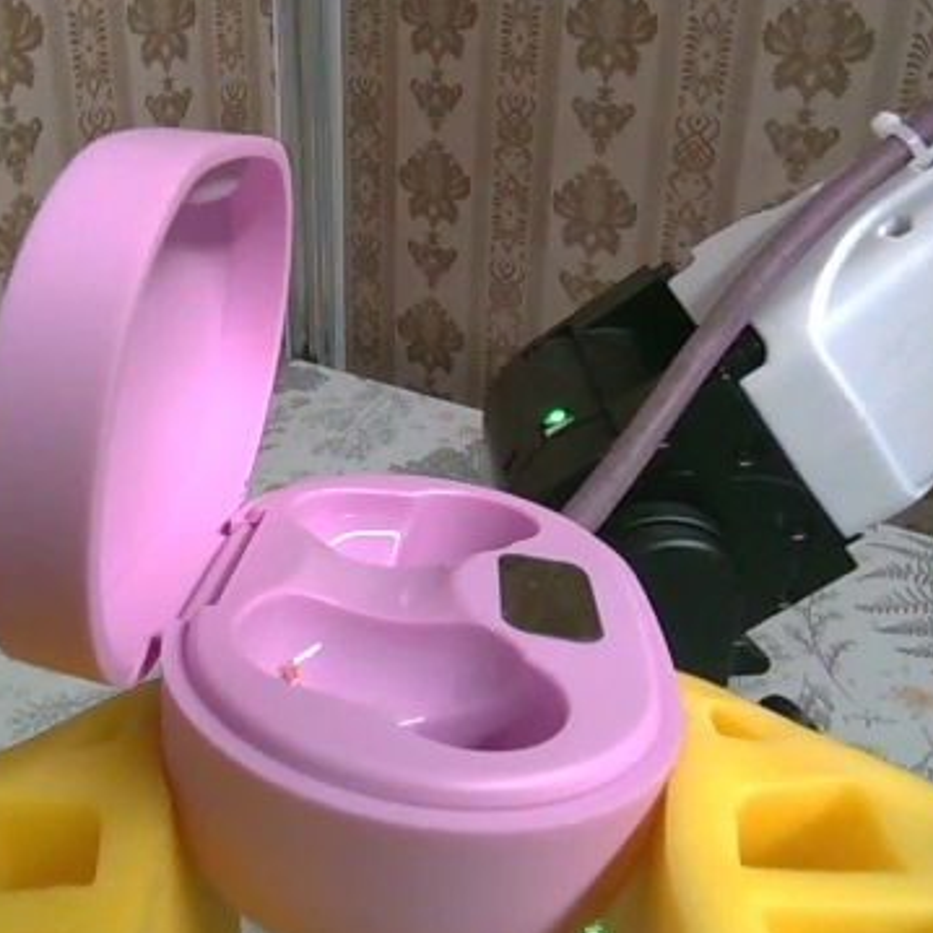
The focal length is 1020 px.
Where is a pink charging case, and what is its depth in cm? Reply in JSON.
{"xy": [424, 702], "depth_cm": 7.7}
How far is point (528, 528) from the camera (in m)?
0.102
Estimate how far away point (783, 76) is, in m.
0.665
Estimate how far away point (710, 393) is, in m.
0.197
